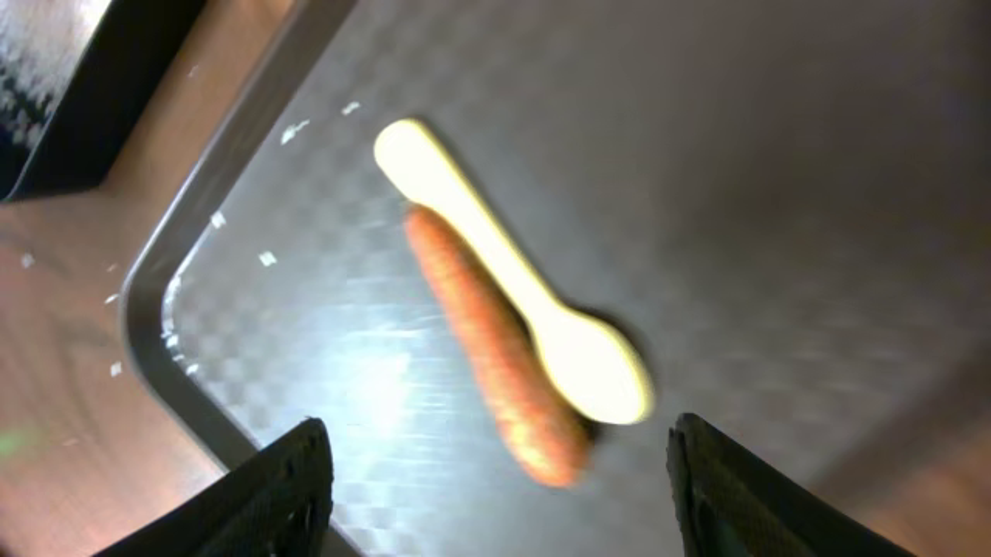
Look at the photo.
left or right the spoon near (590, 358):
right
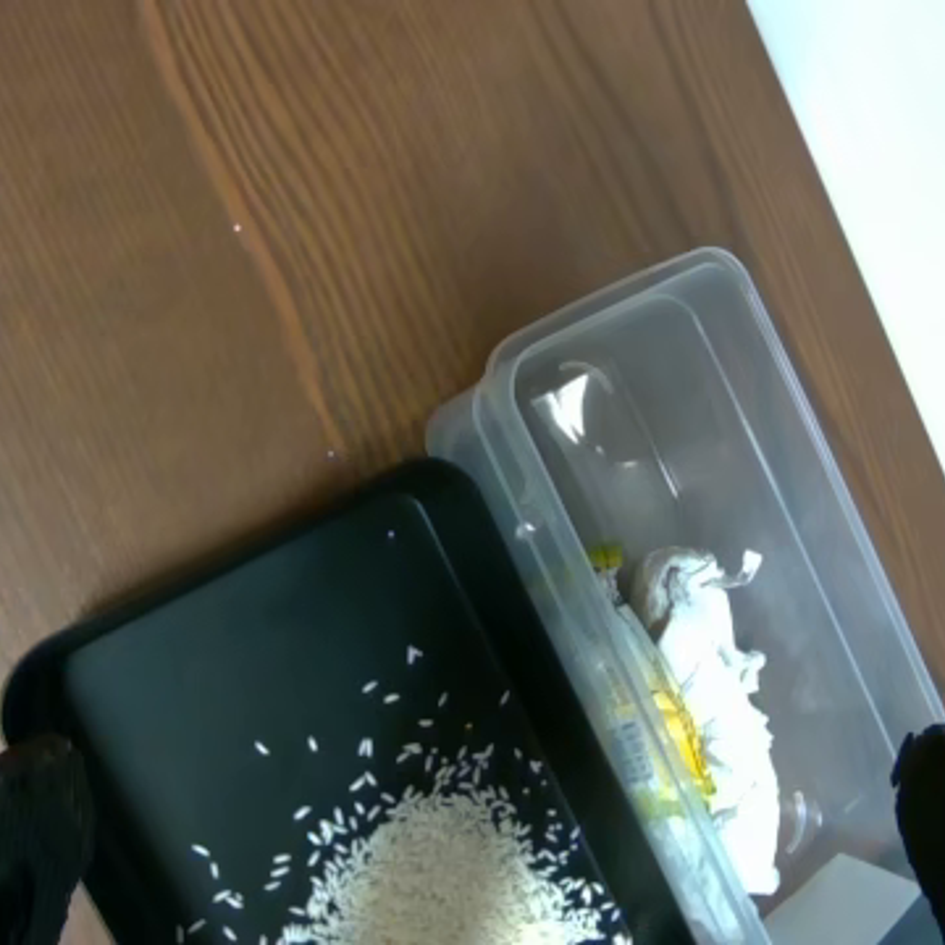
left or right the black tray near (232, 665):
left
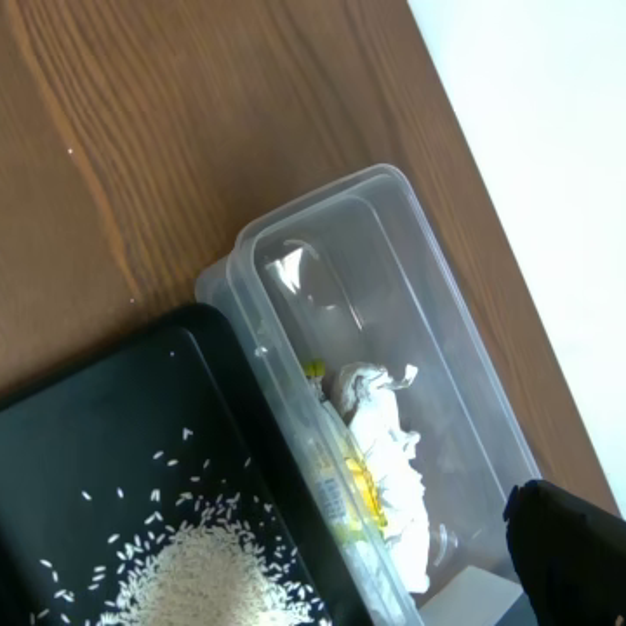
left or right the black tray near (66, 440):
left
